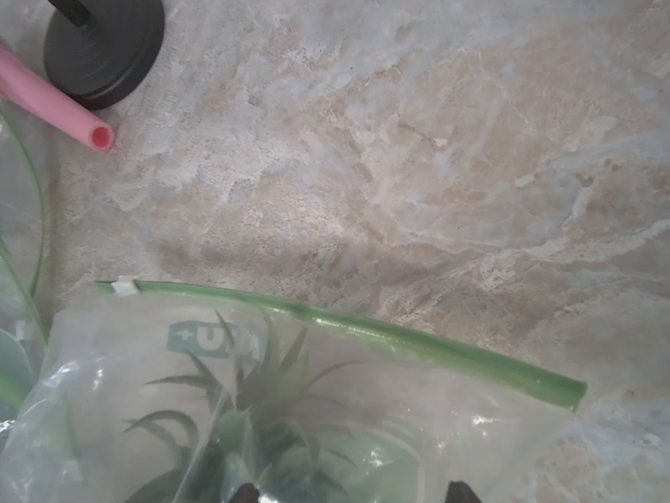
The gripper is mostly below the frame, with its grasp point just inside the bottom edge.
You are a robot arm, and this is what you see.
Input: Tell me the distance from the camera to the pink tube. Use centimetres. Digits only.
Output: 29.2
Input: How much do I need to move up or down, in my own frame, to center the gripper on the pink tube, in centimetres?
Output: up by 10.8
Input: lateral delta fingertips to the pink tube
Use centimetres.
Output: left by 28.3
